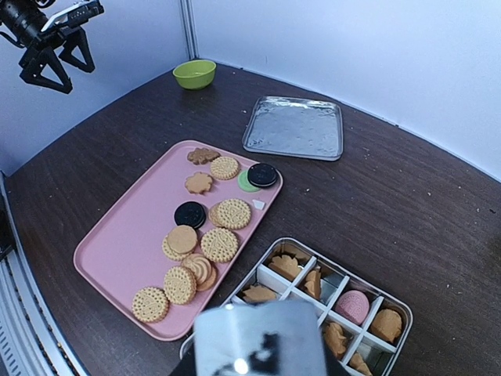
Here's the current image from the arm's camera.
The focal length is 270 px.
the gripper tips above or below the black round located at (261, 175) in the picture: Below
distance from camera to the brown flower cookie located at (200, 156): 46 centimetres
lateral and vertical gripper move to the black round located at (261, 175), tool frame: 1 centimetre right and 6 centimetres down
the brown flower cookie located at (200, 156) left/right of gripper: Left
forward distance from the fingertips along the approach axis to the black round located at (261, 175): 32 centimetres
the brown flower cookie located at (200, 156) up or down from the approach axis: Down
